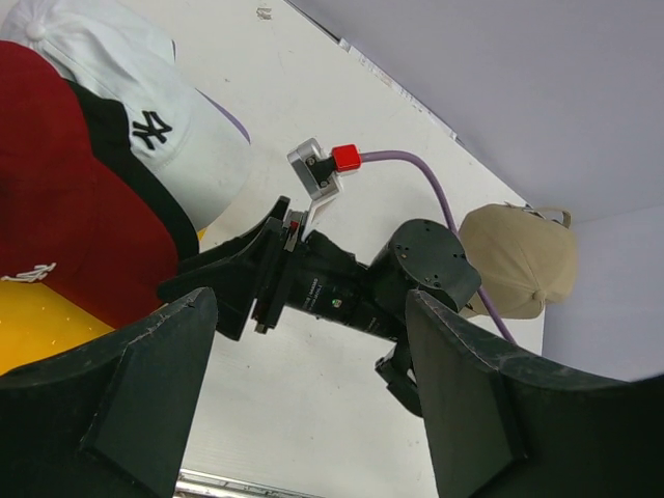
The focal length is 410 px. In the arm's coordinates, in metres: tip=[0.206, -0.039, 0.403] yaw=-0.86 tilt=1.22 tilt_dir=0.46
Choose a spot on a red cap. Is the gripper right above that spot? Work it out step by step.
Red cap: at (79, 233)
Where the gripper would land: (124, 338)
Error right in the picture: about -0.065 m
Error up in the picture: about 0.079 m
Picture right, in the arm's axes = (cos(yaw), sin(yaw)) = (cos(-0.86), sin(-0.86)) = (0.652, -0.758)
Picture up, in the arm's axes = (-sin(yaw), cos(yaw)) = (0.758, 0.652)
Move = error right * picture right + error up * picture up = -0.065 * (0.652, -0.758) + 0.079 * (0.758, 0.652) = (0.018, 0.101) m
New position = tip + move = (0.206, -0.039) + (0.018, 0.101) = (0.224, 0.062) m
Distance to move = sqrt(0.018^2 + 0.101^2) = 0.103 m
Lined up (within 0.02 m)? 0.103 >= 0.02, so no
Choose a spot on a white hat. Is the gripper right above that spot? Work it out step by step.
White hat: at (100, 46)
Where the gripper would land: (124, 338)
Error right in the picture: about -0.075 m
Error up in the picture: about 0.249 m
Picture right, in the arm's axes = (cos(yaw), sin(yaw)) = (cos(-0.86), sin(-0.86)) = (0.652, -0.758)
Picture up, in the arm's axes = (-sin(yaw), cos(yaw)) = (0.758, 0.652)
Move = error right * picture right + error up * picture up = -0.075 * (0.652, -0.758) + 0.249 * (0.758, 0.652) = (0.140, 0.219) m
New position = tip + move = (0.206, -0.039) + (0.140, 0.219) = (0.346, 0.180) m
Distance to move = sqrt(0.140^2 + 0.219^2) = 0.260 m
Lined up (within 0.02 m)? 0.260 >= 0.02, so no
